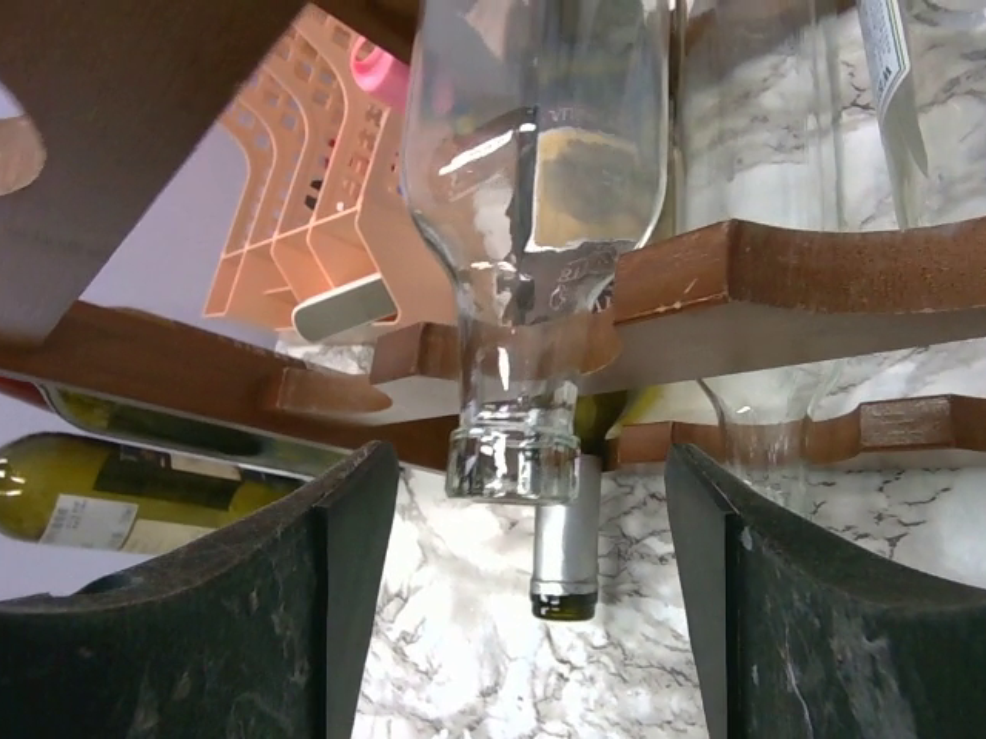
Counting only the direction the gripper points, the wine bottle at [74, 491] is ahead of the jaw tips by 13.8 centimetres.
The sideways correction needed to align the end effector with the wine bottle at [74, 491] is 31.0 centimetres left.
